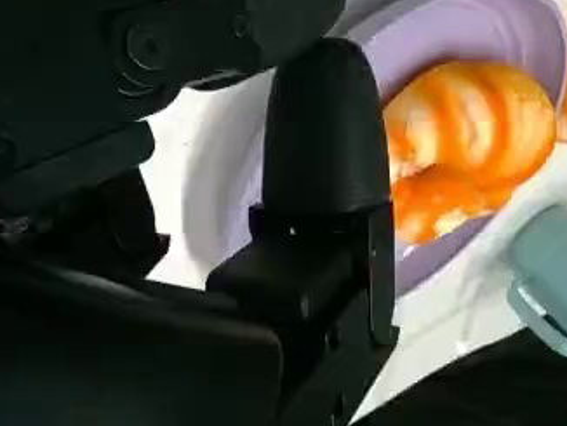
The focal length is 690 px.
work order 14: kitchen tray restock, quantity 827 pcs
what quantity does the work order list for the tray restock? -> 827 pcs
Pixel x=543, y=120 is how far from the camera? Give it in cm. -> Depth: 30.1 cm.
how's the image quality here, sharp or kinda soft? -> it's a bit soft and blurry, with the black gripper parts very dark against a bright white surface.
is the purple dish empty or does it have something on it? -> has something on it
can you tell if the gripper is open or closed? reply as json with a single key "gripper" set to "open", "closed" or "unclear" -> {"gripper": "unclear"}
